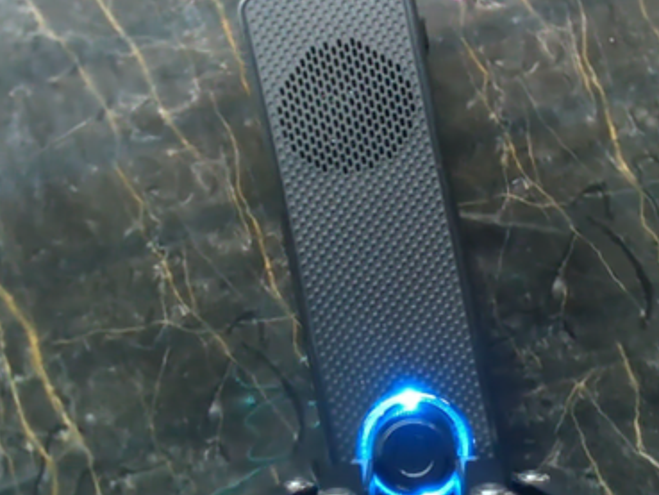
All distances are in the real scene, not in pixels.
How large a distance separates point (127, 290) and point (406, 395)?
0.15 metres

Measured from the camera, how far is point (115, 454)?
0.34 meters

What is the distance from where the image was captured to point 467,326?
9.00 inches

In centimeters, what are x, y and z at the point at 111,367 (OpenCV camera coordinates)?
(-8.7, 4.8, 33.8)

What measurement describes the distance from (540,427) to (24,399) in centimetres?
20.8

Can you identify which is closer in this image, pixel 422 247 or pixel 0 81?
pixel 422 247

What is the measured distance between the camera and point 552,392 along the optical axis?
0.31m

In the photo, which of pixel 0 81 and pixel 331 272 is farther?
pixel 0 81

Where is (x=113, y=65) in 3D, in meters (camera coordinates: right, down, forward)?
(-0.085, -0.073, 0.336)

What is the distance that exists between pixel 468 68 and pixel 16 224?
0.19 m

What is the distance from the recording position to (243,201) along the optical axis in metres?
0.33

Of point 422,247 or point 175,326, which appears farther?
point 175,326

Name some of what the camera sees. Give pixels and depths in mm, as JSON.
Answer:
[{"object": "lit knob", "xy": [417, 451], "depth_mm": 228}]

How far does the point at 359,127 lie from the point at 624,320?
0.475ft

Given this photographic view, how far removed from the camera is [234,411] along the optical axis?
0.33m

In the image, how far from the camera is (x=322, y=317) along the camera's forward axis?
0.775 feet

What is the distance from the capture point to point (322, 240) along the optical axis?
235mm

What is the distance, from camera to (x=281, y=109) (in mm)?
236
